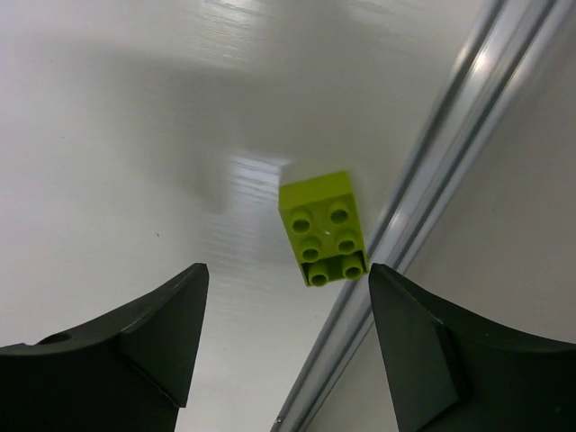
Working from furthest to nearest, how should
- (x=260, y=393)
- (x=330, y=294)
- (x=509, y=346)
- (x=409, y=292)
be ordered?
(x=260, y=393), (x=330, y=294), (x=409, y=292), (x=509, y=346)

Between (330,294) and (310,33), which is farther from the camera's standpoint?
(330,294)

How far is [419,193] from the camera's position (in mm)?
169

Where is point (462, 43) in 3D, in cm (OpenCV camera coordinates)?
(6.0, -6.4, 12.7)

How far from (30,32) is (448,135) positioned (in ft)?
0.536

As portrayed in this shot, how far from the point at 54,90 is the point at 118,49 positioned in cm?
3.1

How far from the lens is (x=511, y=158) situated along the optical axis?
16.0 cm

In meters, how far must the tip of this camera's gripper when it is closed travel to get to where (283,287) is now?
0.050

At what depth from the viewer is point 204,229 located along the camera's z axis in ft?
0.562

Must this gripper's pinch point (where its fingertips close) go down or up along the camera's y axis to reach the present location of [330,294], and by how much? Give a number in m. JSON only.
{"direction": "down", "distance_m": 0.020}

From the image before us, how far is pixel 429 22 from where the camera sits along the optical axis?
122 mm

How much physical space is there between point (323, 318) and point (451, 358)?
14.1cm

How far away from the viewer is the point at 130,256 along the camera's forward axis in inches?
7.10

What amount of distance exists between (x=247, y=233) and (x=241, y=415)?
18.0 centimetres

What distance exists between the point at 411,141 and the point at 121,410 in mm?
135

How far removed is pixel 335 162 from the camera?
153 mm

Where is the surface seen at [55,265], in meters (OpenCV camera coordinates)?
(-0.124, 0.023, 0.182)

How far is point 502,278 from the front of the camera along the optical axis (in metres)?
0.158

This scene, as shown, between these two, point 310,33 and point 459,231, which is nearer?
point 310,33

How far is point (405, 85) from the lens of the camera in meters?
0.135

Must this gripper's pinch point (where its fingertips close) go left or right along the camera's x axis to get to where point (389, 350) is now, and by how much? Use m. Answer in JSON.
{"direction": "right", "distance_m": 0.035}

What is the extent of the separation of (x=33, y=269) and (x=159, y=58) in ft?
0.442

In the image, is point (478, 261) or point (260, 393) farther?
point (260, 393)

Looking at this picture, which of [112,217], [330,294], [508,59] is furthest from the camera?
[330,294]

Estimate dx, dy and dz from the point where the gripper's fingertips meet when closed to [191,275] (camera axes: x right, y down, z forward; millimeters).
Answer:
(-34, -2, -23)

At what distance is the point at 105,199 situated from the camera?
0.160 m

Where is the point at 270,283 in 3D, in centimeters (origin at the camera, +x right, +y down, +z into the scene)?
(-1.3, 3.5, 19.4)
